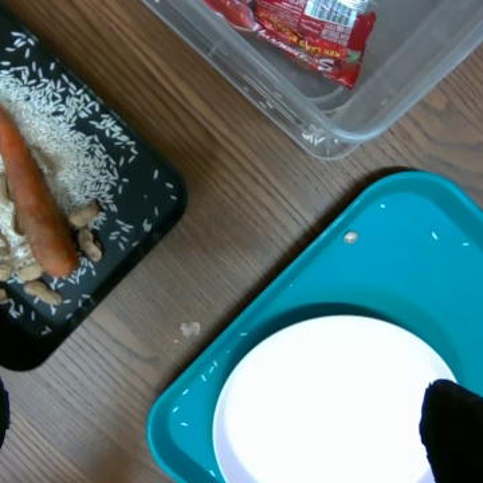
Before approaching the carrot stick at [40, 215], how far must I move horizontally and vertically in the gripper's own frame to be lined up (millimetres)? Shift 121 millimetres to the left and 42 millimetres down.
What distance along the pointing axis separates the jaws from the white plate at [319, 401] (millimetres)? Roughly 175 millimetres ahead of the tips.
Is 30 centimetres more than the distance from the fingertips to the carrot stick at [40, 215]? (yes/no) Yes.
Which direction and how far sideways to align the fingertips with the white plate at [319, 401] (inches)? Around 3.1 inches to the right.
